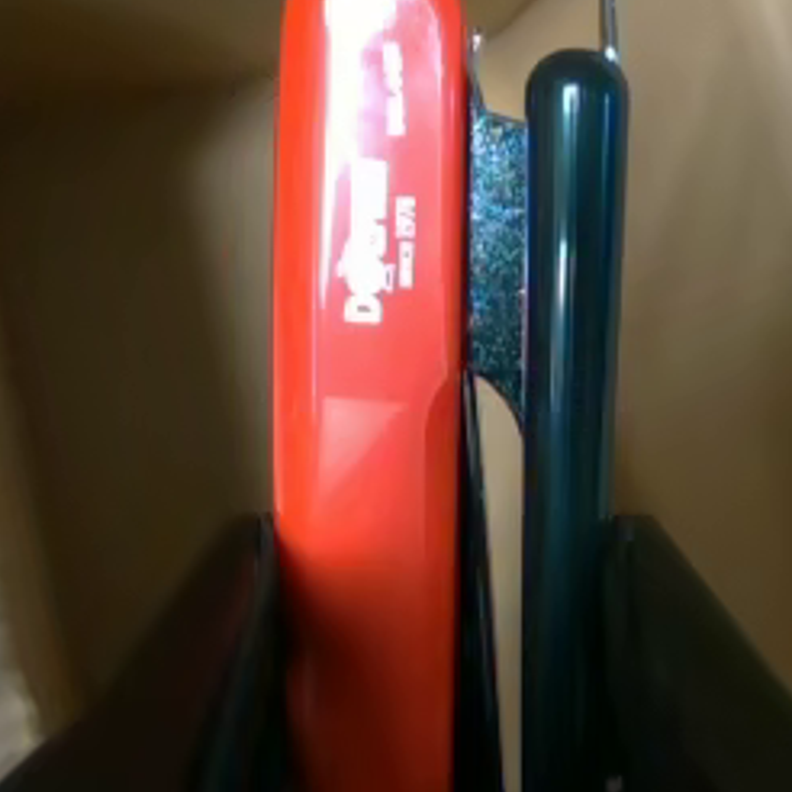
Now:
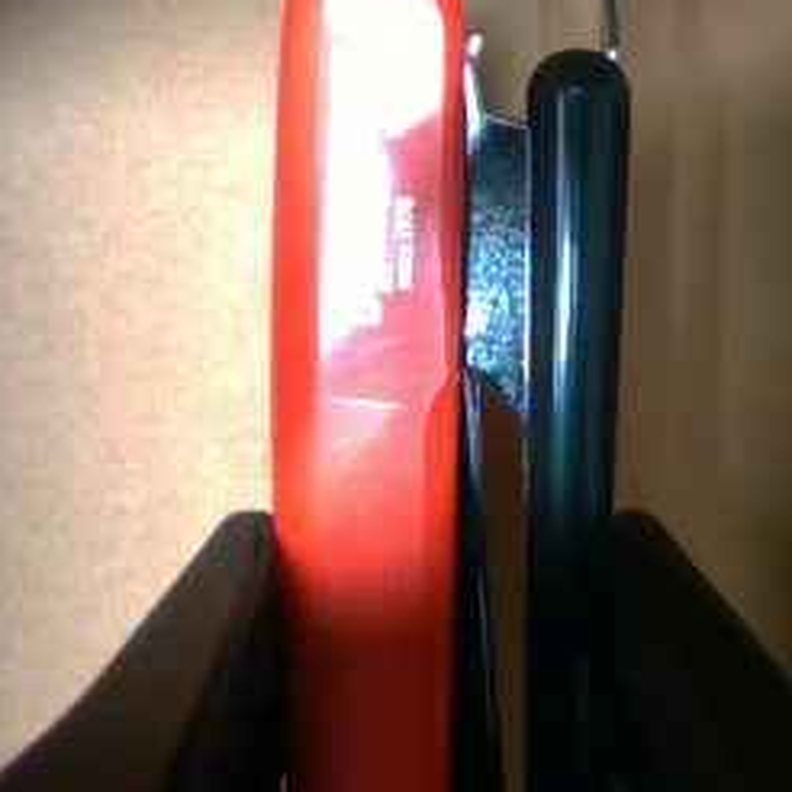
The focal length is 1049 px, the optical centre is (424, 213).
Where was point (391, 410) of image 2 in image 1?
moved
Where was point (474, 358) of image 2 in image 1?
moved
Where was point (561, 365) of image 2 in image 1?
moved
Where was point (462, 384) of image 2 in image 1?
moved
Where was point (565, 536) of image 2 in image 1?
on the gripper
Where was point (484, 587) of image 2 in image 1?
moved
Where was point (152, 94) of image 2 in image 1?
hidden
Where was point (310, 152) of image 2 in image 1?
moved
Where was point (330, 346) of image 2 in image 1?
moved
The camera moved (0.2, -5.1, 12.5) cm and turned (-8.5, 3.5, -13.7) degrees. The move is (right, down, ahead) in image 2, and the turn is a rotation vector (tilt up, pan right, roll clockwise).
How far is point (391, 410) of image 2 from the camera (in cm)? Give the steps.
Match in image 1: it moved, so can't triangulate
Depth by eye ≈ 8.0 cm
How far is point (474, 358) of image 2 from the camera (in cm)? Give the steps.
Match in image 1: it moved, so can't triangulate
Depth by eye ≈ 8.5 cm
